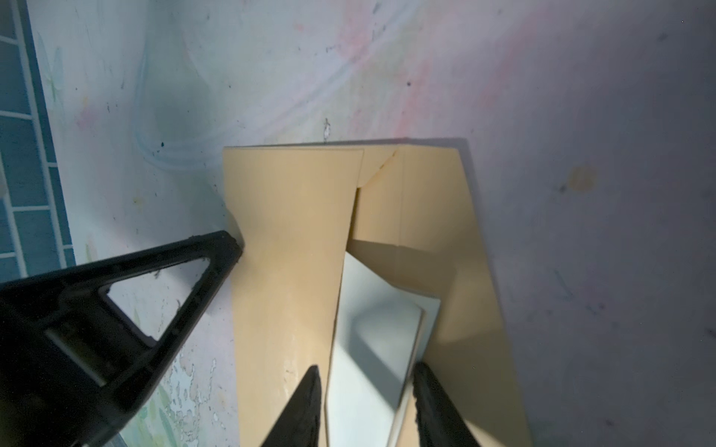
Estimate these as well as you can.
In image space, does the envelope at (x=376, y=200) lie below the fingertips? no
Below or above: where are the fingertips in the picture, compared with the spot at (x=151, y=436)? above
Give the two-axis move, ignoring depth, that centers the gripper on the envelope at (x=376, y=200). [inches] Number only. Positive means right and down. [+0.2, -2.2]
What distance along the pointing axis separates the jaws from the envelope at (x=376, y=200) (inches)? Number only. 1.1
